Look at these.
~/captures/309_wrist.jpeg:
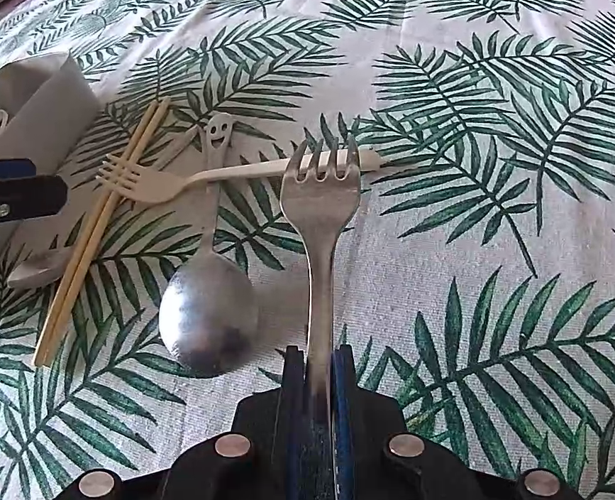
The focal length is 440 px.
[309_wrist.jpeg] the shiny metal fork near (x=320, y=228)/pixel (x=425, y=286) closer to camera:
The shiny metal fork near (x=320, y=228).
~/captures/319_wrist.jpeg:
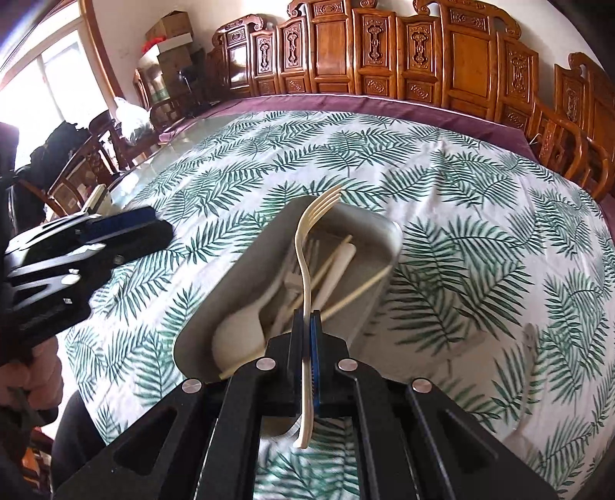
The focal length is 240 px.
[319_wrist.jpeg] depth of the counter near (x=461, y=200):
10.7 inches.
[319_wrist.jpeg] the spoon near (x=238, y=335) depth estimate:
7.7 inches.
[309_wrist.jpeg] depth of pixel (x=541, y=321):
6.0 inches.
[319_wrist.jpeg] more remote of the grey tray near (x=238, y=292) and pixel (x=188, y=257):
Pixel (x=188, y=257).
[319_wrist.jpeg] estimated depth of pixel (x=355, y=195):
12.2 inches.
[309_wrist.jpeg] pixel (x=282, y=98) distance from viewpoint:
10.1 inches.
